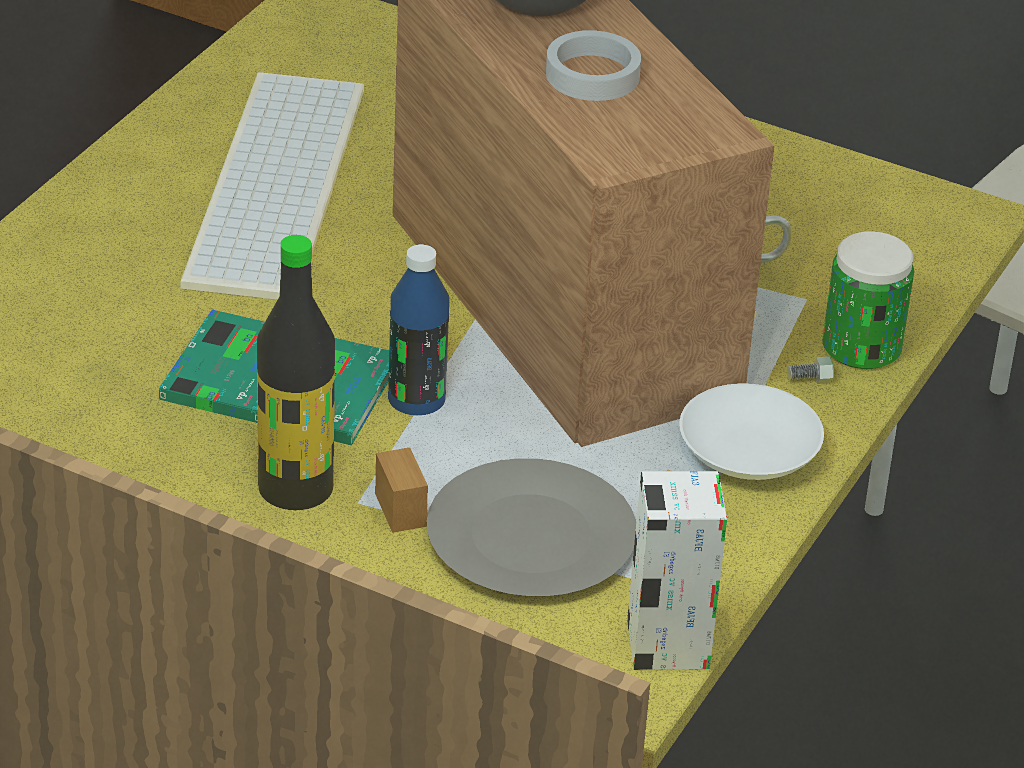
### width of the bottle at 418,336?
0.06 metres

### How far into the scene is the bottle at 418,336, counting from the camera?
3.09 metres

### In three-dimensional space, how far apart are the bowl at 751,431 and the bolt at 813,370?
0.12 metres

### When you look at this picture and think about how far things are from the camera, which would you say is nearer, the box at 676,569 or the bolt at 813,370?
the box

